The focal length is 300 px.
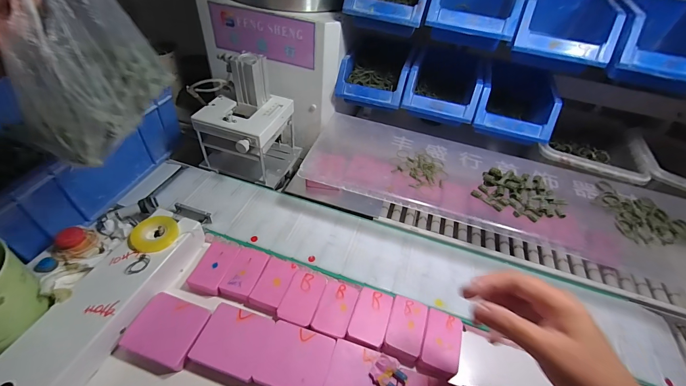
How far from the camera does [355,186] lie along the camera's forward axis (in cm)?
45.1

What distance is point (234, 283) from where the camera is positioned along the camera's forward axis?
409 millimetres

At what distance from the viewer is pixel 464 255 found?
0.487 metres

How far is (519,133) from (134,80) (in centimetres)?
54.1

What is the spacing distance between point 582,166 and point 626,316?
230 mm

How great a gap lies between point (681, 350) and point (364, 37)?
743 mm

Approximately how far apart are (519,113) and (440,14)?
10.55 inches

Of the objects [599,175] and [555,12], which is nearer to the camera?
[599,175]

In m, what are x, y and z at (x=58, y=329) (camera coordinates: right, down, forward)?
(-0.305, 0.146, 0.326)

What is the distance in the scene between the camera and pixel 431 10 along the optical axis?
44.0 cm

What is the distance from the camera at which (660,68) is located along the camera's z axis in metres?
0.403

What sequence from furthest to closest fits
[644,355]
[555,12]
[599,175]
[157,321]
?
[555,12], [599,175], [644,355], [157,321]

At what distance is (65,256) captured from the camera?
395 mm

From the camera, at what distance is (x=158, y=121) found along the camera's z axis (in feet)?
1.794

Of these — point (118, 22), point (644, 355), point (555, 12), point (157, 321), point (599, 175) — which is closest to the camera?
point (118, 22)

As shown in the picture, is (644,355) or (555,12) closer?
(644,355)

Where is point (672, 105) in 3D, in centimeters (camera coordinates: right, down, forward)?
(60.7, -16.0, 56.0)

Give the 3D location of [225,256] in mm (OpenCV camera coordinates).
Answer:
(-168, 90, 433)

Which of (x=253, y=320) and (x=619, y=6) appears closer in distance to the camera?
(x=253, y=320)

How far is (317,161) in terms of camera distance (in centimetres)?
47.6

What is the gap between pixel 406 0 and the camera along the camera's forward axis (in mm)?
505

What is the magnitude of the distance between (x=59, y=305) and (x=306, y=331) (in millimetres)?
282

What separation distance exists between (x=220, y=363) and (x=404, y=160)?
0.367 m
